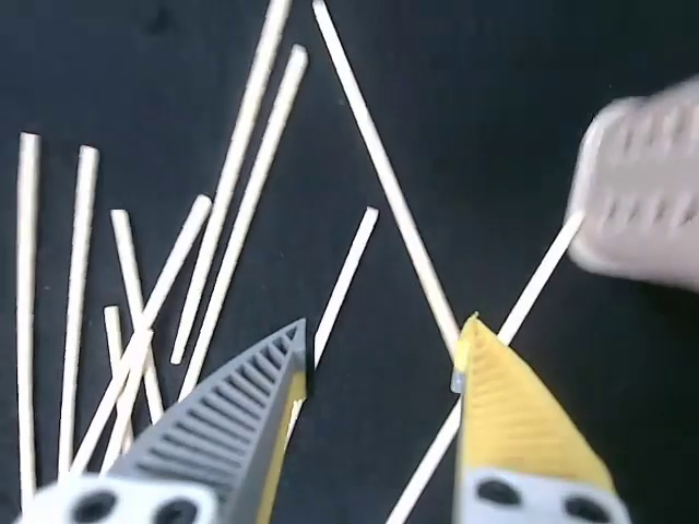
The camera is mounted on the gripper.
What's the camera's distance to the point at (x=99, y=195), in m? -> 0.229
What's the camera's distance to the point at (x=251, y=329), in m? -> 0.231
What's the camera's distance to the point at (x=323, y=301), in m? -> 0.227
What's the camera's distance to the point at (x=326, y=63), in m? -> 0.217
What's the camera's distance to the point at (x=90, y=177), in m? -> 0.228
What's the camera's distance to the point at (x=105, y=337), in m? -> 0.236
